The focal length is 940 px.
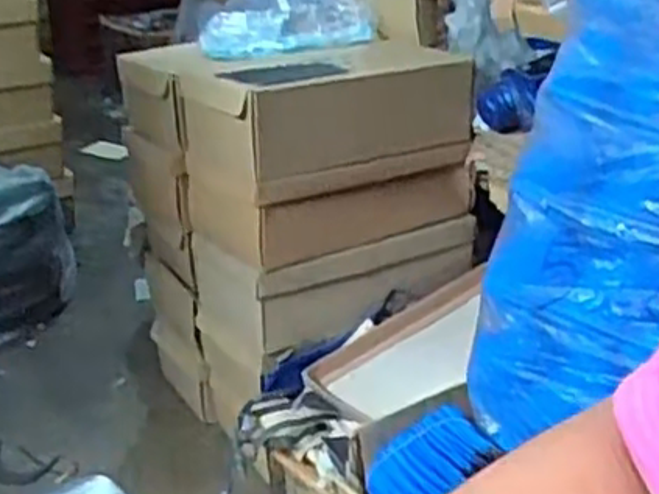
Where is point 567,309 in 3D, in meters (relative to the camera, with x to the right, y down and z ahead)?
(0.200, 0.052, 0.789)

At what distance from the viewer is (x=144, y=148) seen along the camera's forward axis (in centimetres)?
125.3

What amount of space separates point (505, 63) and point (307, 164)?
319 millimetres

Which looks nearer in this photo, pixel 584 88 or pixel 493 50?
pixel 584 88

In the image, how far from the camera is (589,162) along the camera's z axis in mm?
760

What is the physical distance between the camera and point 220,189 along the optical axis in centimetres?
110.3

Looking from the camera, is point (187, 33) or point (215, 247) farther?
point (187, 33)

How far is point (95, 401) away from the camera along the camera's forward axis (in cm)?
134.8

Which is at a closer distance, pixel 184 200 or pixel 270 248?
pixel 270 248

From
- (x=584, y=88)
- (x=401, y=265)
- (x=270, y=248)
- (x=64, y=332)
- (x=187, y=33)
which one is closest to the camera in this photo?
(x=584, y=88)

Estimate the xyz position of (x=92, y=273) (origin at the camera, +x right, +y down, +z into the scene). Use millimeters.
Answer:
(-443, 50, 1752)

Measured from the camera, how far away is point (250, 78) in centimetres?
106.2

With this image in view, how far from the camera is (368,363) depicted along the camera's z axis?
1094mm

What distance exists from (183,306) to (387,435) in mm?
467

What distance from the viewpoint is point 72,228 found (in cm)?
185.5

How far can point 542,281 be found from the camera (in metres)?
0.813

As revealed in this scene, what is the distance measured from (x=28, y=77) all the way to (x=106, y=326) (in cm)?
52.3

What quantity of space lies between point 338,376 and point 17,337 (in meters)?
0.705

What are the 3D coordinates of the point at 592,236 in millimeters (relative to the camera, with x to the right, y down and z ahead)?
(217, -9, 777)

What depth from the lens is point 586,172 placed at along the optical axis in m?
0.766

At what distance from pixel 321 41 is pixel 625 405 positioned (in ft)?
3.398

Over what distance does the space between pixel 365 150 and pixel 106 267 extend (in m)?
0.864

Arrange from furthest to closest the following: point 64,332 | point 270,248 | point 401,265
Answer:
1. point 64,332
2. point 401,265
3. point 270,248
